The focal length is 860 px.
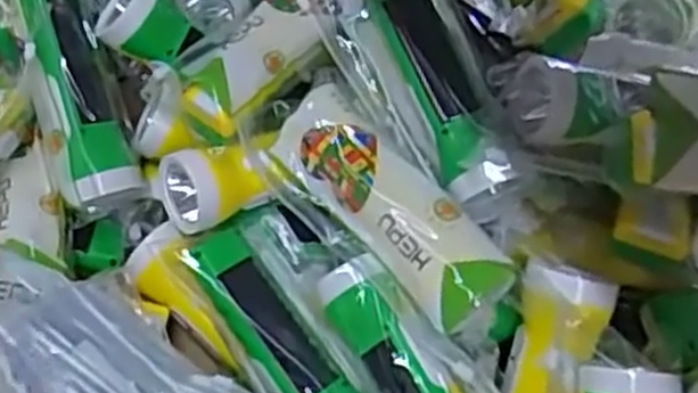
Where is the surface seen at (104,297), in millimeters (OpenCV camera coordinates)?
(-144, 59, 493)

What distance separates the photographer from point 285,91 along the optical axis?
1.937ft

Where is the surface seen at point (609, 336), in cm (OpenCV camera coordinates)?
(14.9, 8.0, 53.2)

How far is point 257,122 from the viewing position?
57.0cm

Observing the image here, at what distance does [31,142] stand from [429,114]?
26.4 centimetres

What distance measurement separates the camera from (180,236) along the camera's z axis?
0.557 metres

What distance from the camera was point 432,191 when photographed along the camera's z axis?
52.0 centimetres

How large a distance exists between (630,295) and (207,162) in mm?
284

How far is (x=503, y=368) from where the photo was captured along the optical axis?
563 millimetres

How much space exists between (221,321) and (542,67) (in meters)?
0.249

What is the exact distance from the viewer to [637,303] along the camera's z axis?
0.584 meters

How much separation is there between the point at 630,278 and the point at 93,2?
0.421 m

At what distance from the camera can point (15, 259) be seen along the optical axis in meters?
0.498

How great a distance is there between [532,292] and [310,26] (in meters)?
0.223

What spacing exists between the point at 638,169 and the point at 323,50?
0.216 metres

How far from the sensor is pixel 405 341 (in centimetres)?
51.3

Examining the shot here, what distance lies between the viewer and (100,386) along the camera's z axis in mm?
456

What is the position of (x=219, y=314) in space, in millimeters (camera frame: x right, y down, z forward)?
(-82, 73, 534)
